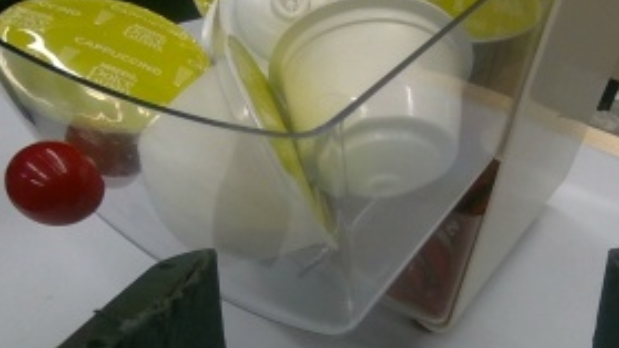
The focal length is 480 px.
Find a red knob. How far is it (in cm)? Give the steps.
Pixel: (52, 185)
Opposite edges: (23, 214), (85, 153)
Span in the image = √((85 − 23)² + (214 − 153)²) = 87 px
True span ≈ 1.7 cm
Depth = focal length × true span / span in the image = 480 × 1.7 / 87 = 9.4 cm
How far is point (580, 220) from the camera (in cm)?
30.2
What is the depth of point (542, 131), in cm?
17.4
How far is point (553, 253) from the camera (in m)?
0.28
